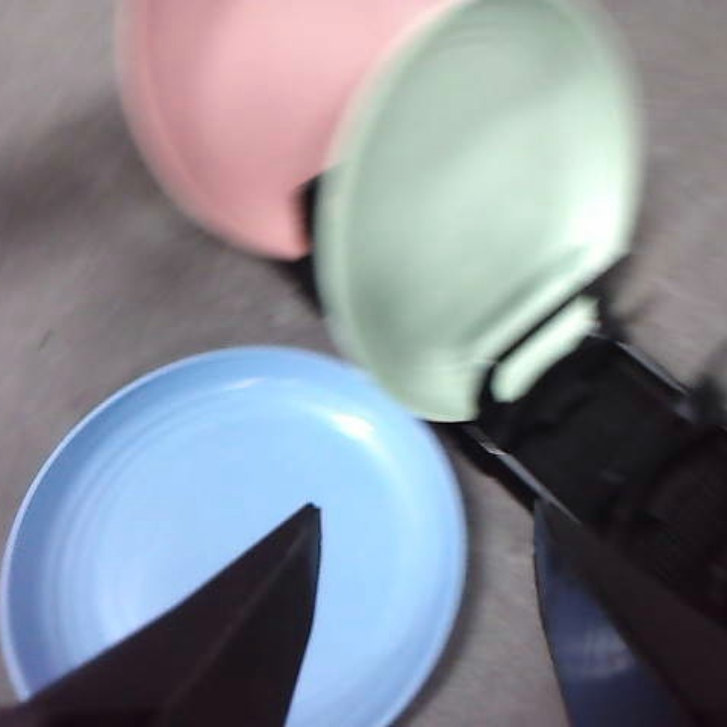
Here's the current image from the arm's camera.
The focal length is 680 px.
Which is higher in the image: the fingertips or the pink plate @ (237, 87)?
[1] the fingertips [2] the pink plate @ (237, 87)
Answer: 2
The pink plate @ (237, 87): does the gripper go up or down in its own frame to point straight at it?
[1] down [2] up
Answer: 2
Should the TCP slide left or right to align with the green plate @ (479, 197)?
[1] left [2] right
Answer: 2
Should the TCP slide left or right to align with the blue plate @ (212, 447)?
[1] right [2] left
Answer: 2
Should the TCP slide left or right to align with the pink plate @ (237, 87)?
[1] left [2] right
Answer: 1
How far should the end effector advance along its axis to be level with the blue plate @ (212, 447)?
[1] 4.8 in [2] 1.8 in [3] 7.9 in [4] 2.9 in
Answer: 3
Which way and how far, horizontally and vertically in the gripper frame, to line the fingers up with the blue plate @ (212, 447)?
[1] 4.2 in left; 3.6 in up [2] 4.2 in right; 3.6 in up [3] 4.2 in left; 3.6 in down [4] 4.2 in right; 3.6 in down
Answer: 3
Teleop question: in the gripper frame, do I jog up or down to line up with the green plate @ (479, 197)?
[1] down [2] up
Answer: 2
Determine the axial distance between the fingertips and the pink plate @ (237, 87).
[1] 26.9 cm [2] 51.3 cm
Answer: 1
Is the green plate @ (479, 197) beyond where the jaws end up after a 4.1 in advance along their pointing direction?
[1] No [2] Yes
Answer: 2
